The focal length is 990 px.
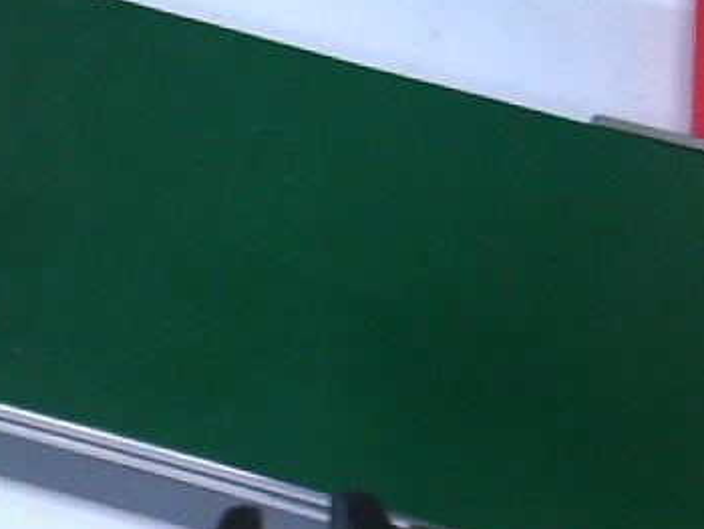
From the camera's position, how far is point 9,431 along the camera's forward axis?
0.879 ft

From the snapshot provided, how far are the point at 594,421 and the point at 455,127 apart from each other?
0.105 m

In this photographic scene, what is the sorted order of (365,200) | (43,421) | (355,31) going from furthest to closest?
(355,31) → (365,200) → (43,421)

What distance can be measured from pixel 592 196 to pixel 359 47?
15.2cm

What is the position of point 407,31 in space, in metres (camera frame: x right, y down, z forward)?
(0.024, -0.102, 0.441)

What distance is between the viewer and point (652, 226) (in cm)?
31.9

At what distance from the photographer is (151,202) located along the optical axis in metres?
0.297

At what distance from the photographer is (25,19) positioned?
323mm

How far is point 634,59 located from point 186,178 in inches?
9.40

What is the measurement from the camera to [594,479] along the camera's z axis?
0.899 feet

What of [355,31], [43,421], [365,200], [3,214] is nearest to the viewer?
[43,421]

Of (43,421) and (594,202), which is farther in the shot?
(594,202)

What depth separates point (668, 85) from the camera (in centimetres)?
44.7

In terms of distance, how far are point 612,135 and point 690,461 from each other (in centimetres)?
11.1

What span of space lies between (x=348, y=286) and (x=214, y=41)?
9.9 cm

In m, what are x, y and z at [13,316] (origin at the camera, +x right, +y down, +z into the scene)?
(-0.095, 0.015, 0.272)

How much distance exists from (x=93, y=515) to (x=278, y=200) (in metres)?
0.119

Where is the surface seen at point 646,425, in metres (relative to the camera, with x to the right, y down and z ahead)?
(0.083, 0.046, 0.284)

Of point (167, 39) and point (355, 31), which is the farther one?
point (355, 31)

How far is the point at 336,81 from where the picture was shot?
0.329 meters

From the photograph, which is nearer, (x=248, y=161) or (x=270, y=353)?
(x=270, y=353)

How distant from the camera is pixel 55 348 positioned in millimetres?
269

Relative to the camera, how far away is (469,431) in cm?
27.6
